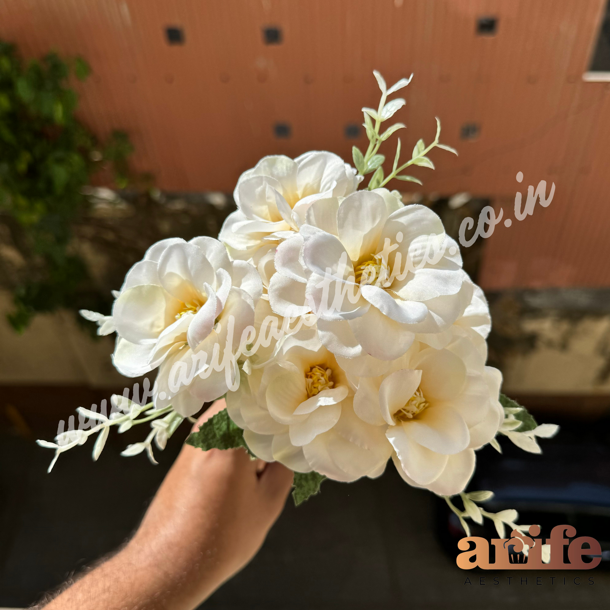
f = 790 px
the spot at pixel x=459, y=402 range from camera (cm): 36.2
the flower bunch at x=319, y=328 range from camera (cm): 33.2
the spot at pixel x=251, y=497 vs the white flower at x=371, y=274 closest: white flower at x=371, y=274
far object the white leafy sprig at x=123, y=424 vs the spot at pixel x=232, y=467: spot at pixel x=232, y=467
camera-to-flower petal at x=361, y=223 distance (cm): 34.6
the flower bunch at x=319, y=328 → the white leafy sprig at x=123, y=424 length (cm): 11.3
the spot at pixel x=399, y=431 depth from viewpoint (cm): 35.5
